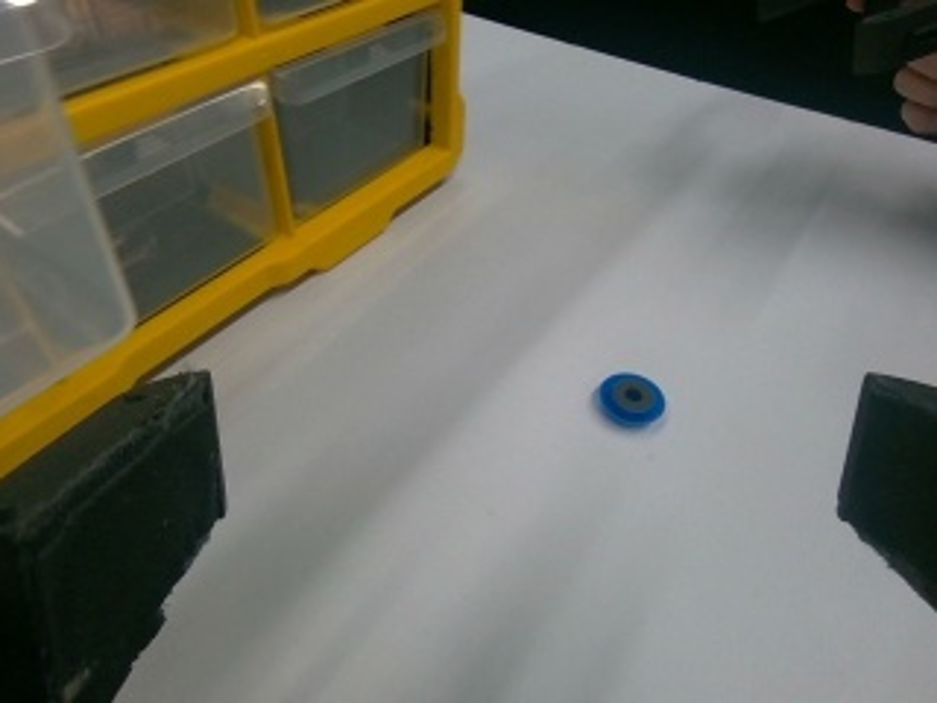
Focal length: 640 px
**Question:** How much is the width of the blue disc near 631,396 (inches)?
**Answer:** approximately 1.1 in

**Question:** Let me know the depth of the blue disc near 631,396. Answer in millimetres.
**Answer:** approximately 283 mm

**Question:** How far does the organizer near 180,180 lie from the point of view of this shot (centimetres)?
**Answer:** approximately 25.8 cm

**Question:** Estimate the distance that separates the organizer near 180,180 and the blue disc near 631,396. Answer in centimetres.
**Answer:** approximately 21.1 cm

